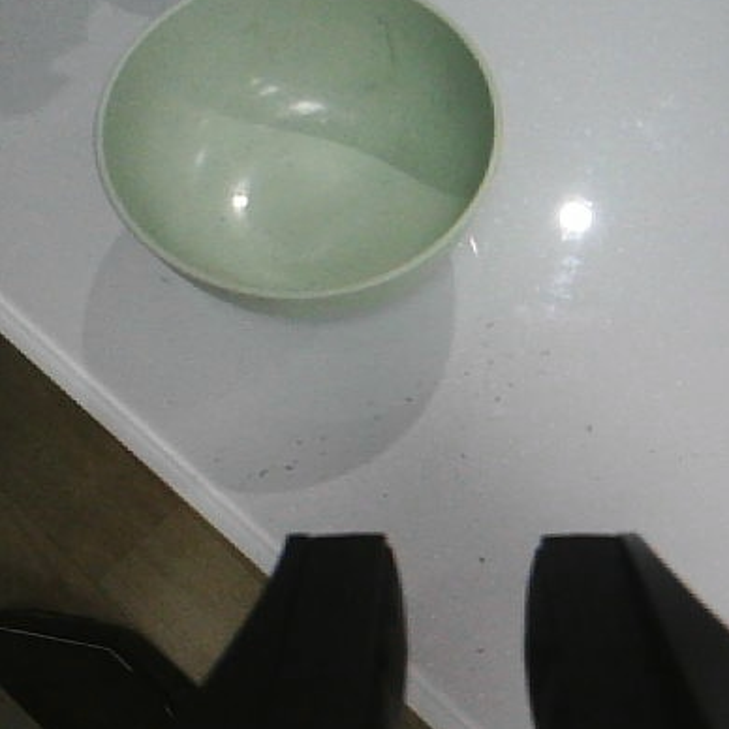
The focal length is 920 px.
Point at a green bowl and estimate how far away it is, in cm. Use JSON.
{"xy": [295, 124], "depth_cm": 36.8}
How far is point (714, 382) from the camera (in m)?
0.344
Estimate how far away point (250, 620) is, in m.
0.093
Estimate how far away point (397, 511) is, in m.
0.320
